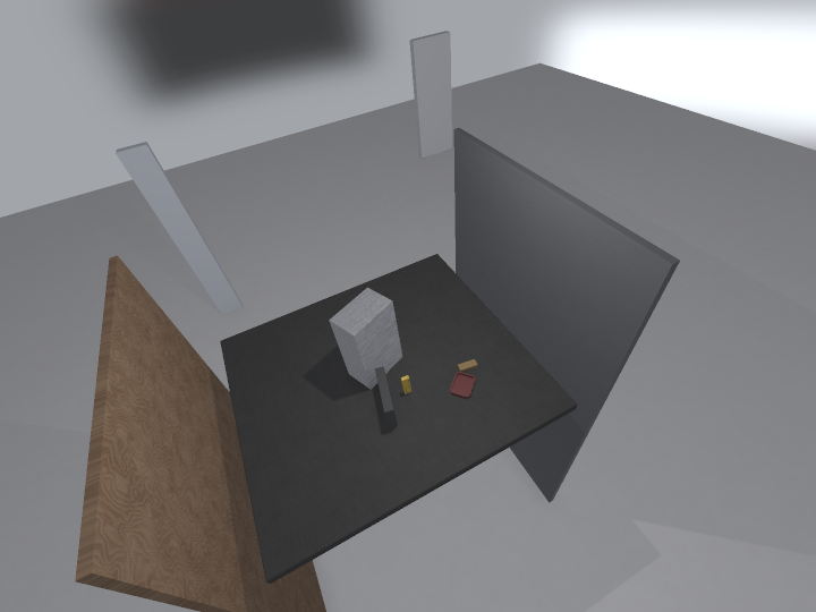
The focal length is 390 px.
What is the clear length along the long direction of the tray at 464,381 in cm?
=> about 6 centimetres
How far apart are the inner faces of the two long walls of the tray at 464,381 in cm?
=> about 5 centimetres
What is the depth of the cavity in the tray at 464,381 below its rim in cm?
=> about 1 centimetre
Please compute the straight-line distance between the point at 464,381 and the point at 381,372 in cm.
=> about 24 centimetres
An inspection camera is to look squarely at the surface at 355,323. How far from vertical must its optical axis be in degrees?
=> about 1°
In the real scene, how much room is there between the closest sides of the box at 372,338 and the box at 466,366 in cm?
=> about 17 centimetres
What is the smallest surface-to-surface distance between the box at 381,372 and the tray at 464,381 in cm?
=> about 16 centimetres
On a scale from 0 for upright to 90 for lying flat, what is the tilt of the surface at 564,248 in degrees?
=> about 0°
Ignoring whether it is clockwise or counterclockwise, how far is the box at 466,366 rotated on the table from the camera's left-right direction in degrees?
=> about 18°
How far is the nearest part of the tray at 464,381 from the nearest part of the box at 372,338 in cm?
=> about 18 centimetres
